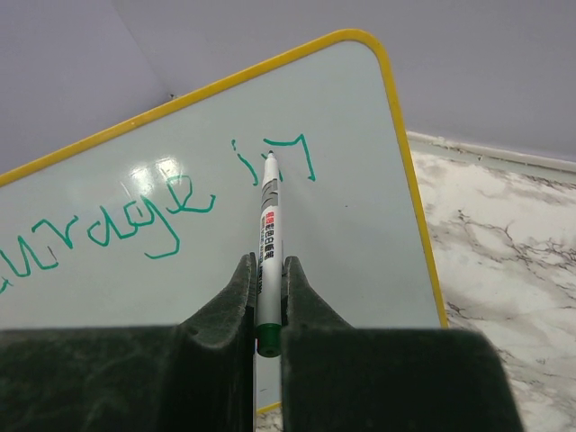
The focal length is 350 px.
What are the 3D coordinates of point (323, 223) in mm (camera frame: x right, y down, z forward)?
(22, 3, 244)

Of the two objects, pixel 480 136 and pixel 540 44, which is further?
pixel 480 136

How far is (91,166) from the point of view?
212 millimetres

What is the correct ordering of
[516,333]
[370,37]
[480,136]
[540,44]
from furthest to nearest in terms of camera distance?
1. [480,136]
2. [540,44]
3. [516,333]
4. [370,37]

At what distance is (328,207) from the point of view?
0.24 m

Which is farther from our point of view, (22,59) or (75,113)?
(75,113)

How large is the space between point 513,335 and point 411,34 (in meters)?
0.34

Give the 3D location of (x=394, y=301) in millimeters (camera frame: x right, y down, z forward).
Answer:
(83, 66, 282)

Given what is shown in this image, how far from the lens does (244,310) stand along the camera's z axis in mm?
92

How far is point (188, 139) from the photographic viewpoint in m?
0.21

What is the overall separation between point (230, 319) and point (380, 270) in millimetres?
201

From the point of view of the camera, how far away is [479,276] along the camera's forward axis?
0.37 meters

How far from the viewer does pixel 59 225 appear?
226 millimetres

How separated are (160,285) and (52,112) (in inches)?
22.49

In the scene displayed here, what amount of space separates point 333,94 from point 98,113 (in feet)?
2.19

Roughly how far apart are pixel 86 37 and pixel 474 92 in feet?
2.21

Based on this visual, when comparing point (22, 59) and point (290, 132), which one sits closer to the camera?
point (290, 132)

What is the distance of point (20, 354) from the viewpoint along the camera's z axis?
0.116 feet

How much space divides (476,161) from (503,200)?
71 millimetres

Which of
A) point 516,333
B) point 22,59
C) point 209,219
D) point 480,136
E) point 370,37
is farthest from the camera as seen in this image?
point 22,59

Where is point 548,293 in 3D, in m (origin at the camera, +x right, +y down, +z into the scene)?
(0.251, 0.073, 0.340)

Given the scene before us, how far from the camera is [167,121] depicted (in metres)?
0.20

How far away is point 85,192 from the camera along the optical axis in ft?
0.72
